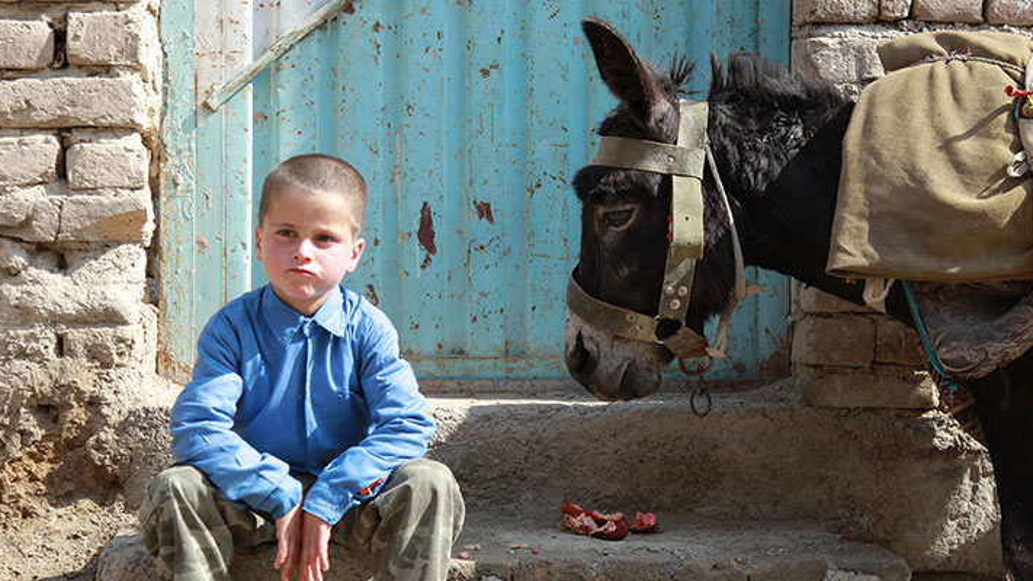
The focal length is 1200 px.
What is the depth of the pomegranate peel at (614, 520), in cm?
353.9
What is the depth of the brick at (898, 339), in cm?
376.6
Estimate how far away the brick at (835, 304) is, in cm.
377.5
